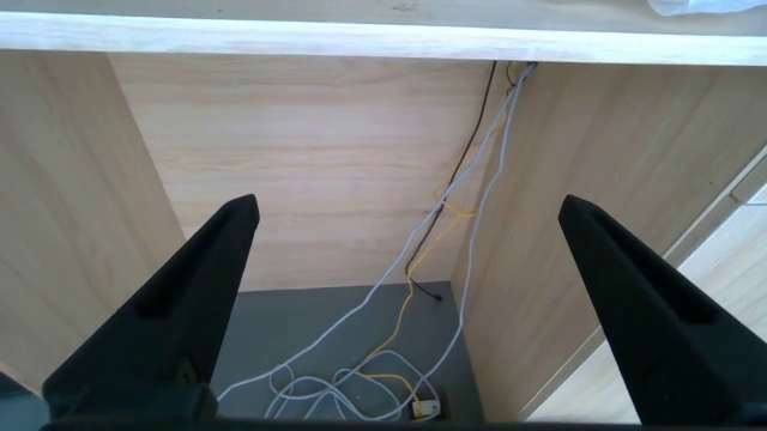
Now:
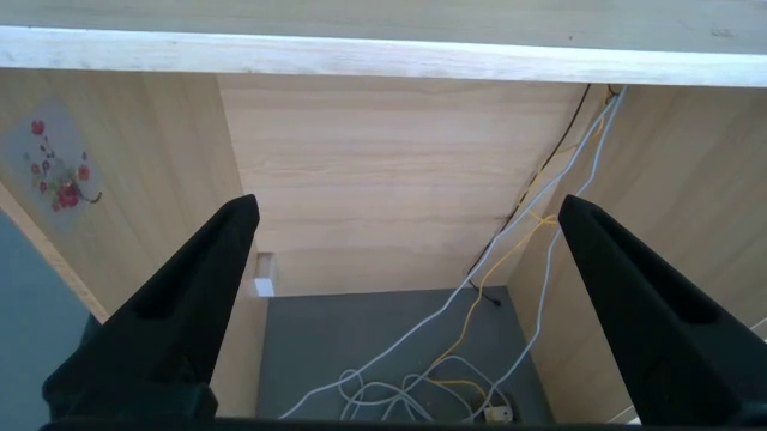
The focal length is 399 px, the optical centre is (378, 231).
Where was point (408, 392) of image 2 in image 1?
[337, 386]
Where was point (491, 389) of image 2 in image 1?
[419, 383]
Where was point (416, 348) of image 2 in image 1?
[351, 342]
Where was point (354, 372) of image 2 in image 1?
[282, 366]
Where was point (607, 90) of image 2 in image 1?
[507, 81]
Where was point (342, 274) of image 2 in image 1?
[279, 269]
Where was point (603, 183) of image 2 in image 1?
[513, 175]
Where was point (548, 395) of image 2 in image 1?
[479, 390]
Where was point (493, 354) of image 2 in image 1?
[428, 349]
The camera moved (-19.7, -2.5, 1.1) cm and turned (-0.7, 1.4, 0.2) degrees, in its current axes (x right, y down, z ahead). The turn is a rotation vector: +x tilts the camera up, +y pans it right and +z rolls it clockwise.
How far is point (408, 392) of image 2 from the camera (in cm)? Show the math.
In image 1: (337, 386)
Lens distortion: small
Corrected for the turn = (337, 386) rotated by (0.7, -1.4, -0.2) degrees = (328, 381)
Shift in x = 328 - 408 = -80 px
Pixels from centre = 328 - 378 = -50 px
Depth = (focal length * move right - pixels from centre * move ahead) / shift = (399 * (-19.7) - (-50) * 1.1) / (-80) = (-7860.3 - (-55)) / (-80) = -7805.3 / (-80) = 97.6 cm
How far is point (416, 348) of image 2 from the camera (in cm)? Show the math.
In image 1: (351, 342)
Lens distortion: small
Corrected for the turn = (351, 342) rotated by (0.7, -1.4, -0.2) degrees = (342, 337)
Shift in x = 342 - 416 = -74 px
Pixels from centre = 342 - 378 = -36 px
Depth = (focal length * move right - pixels from centre * move ahead) / shift = (399 * (-19.7) - (-36) * 1.1) / (-74) = (-7860.3 - (-39.6)) / (-74) = -7820.7 / (-74) = 105.7 cm
